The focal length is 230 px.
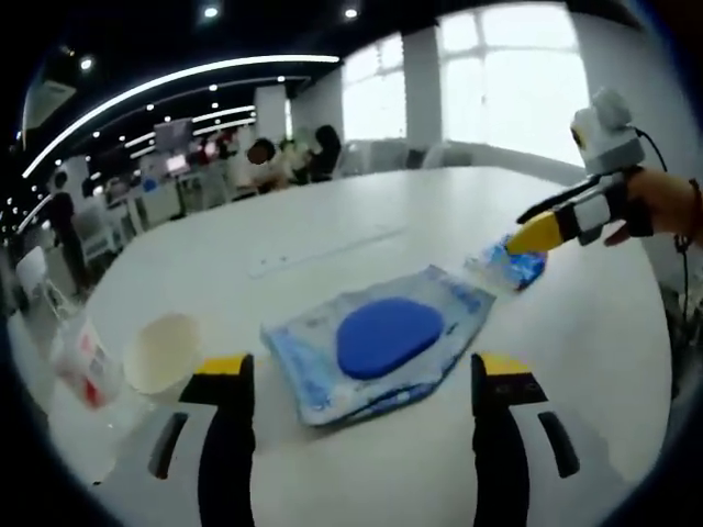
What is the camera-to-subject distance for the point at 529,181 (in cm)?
106.3

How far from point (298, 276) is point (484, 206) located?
531 mm

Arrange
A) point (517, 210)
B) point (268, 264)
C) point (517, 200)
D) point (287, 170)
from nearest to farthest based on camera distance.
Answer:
point (268, 264) < point (517, 210) < point (517, 200) < point (287, 170)

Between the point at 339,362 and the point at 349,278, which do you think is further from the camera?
the point at 349,278

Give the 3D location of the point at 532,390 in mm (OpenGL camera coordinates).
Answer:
(66, -51, -61)

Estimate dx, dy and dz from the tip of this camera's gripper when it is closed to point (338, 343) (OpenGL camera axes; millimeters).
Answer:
(-17, -24, -69)

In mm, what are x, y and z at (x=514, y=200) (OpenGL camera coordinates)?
(523, 194, -653)

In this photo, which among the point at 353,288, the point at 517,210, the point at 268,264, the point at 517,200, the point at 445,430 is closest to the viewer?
the point at 445,430

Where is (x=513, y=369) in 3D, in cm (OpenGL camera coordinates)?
(6.7, -5.0, -7.8)

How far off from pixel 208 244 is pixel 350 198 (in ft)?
1.352

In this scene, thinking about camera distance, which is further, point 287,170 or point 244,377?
point 287,170

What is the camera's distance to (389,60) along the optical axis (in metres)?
2.548

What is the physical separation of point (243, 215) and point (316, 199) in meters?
0.228

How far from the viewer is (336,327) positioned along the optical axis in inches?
8.26

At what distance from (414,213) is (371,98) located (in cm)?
363.5

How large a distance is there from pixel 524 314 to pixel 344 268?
0.801 ft

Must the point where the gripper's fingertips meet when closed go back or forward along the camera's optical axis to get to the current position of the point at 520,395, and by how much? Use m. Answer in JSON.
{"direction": "back", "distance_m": 0.064}

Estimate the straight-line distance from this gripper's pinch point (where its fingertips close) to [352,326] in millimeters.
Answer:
86

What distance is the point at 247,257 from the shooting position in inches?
14.57

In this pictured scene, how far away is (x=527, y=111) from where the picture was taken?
144.6cm

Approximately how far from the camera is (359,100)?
3421mm

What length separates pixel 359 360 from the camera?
0.177m

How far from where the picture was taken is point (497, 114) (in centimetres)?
175.2

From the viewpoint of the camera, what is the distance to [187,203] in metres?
2.590

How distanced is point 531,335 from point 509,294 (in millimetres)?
72

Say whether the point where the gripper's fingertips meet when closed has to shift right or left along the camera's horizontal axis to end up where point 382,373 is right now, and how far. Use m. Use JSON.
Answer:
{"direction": "right", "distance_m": 0.020}

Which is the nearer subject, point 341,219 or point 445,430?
point 445,430
